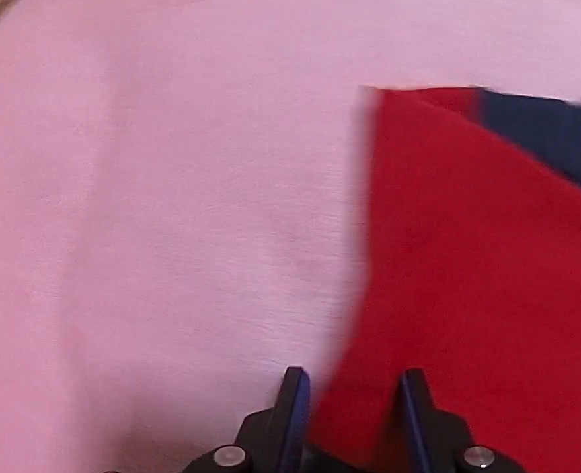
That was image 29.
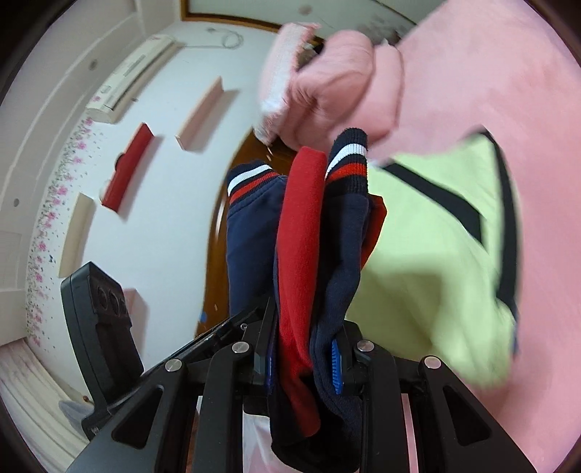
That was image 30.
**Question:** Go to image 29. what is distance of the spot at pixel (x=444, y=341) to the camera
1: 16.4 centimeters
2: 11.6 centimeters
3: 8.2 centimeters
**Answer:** 2

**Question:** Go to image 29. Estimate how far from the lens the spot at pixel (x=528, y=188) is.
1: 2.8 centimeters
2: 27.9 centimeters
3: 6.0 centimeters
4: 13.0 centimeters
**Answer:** 4

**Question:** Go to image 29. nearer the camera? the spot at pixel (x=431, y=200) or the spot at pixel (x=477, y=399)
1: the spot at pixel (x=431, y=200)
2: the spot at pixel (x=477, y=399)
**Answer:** 2

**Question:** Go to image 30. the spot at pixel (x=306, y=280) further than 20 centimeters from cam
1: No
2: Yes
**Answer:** 1

